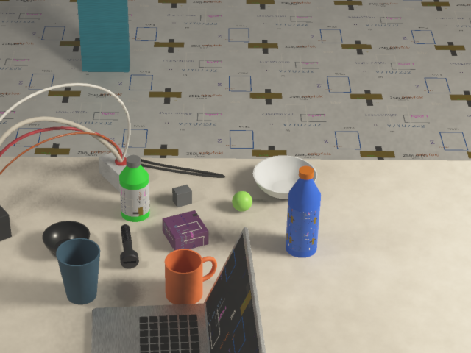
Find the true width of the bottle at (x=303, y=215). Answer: 0.2 ft.
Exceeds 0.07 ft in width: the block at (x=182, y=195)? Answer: Yes.
